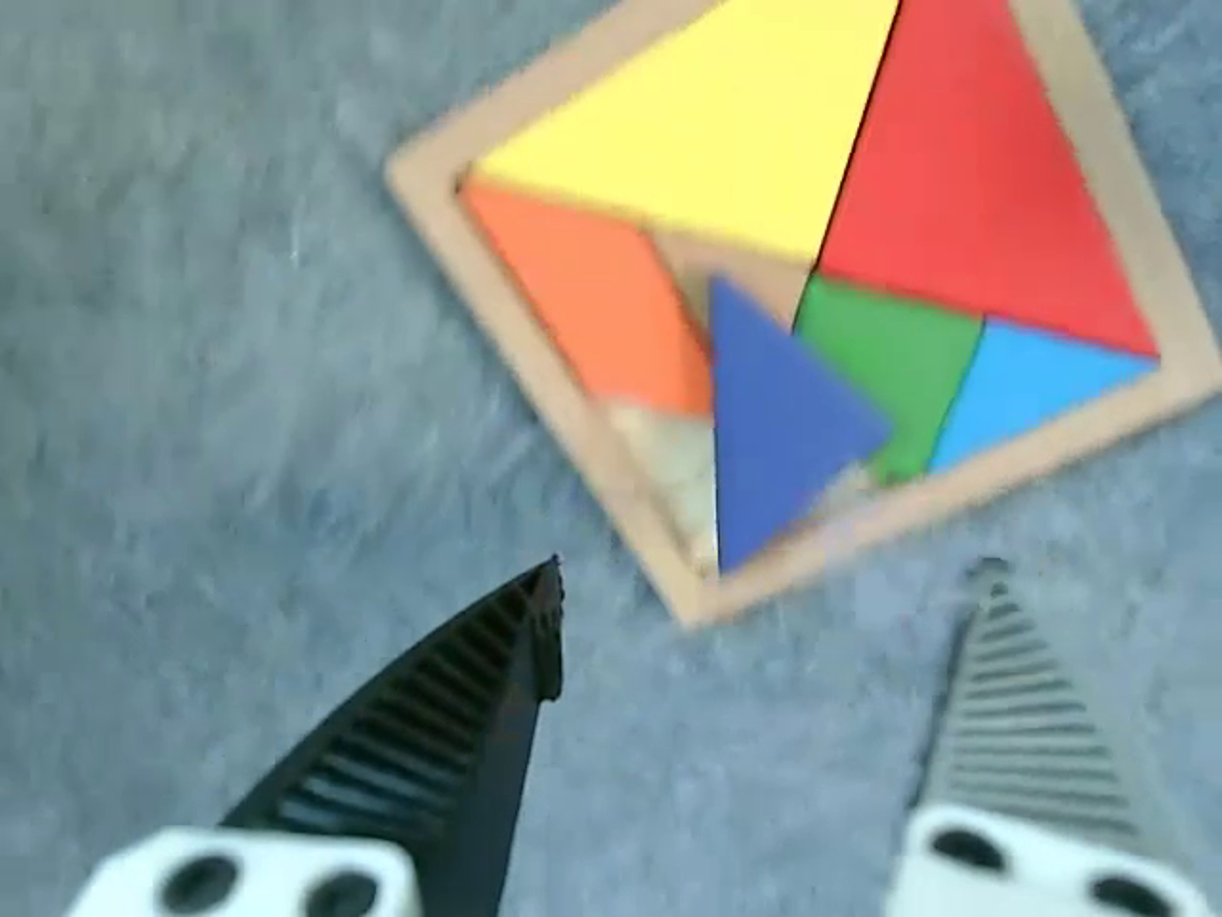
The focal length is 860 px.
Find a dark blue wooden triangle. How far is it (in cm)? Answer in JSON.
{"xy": [783, 430], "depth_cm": 17.3}
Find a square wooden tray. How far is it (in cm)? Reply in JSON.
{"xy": [577, 409], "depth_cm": 18.0}
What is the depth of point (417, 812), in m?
0.09
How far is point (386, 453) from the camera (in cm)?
19.4
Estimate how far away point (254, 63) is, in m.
0.17
